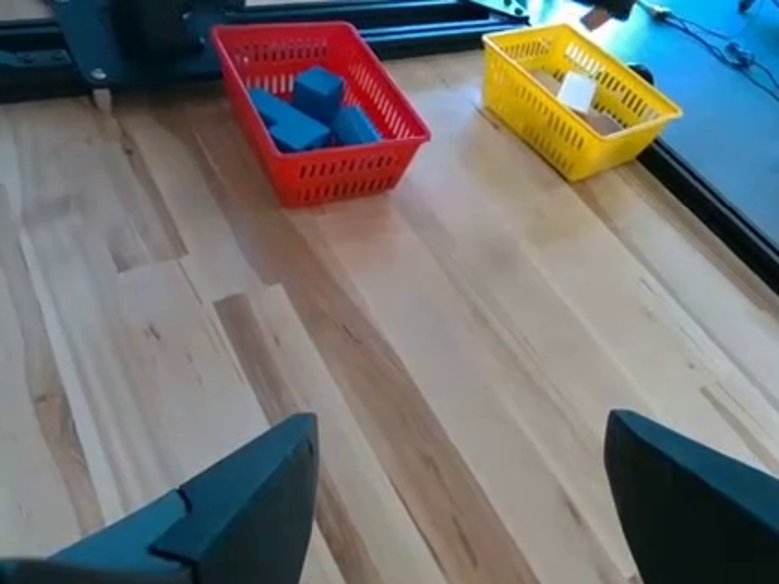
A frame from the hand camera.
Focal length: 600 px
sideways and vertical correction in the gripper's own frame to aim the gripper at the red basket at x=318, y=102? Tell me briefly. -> You'd move 8.3cm to the left and 6.1cm up.
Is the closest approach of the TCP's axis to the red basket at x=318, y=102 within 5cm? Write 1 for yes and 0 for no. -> 0
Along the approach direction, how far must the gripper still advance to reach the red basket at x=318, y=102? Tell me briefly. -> 39.8cm.
